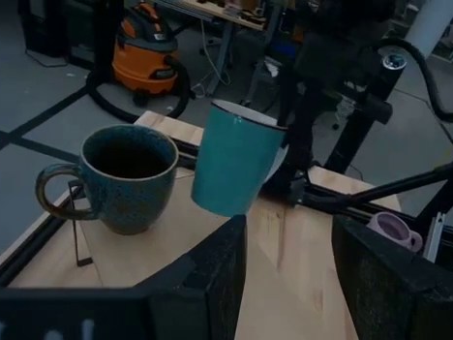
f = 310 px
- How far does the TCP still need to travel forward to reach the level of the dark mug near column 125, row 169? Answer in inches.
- Approximately 10.8 in.
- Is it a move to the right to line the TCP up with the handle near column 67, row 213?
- No.
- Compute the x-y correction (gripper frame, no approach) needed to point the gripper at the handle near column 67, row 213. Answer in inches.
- It's 9.0 in left and 3.8 in down.
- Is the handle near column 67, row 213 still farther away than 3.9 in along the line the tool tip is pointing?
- Yes.
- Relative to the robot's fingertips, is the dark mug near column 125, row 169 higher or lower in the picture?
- In the picture, the dark mug near column 125, row 169 appears higher than the robot's fingertips.
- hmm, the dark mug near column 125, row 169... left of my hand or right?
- Easy: left.
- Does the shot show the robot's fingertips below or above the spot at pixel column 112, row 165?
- The robot's fingertips appear below the spot at pixel column 112, row 165 in the shot.
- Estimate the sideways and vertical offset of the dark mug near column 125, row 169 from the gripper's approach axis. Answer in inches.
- Move 7.4 in left and 2.7 in down.
